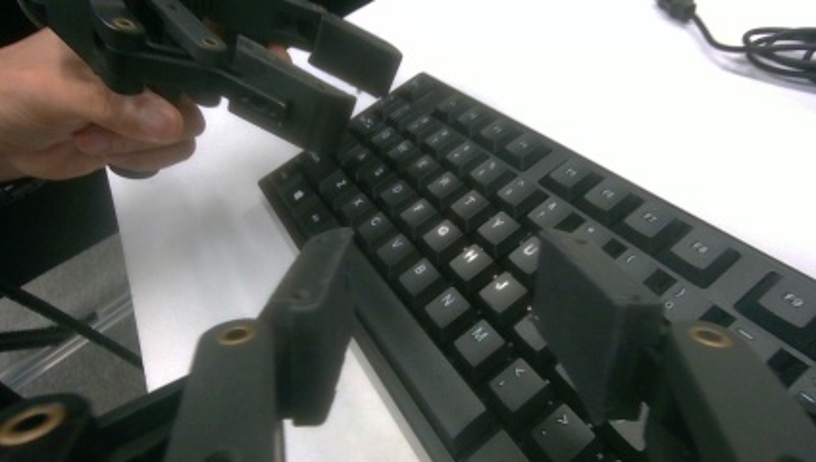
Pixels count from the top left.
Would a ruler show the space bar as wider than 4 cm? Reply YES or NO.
NO.
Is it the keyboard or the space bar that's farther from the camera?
keyboard
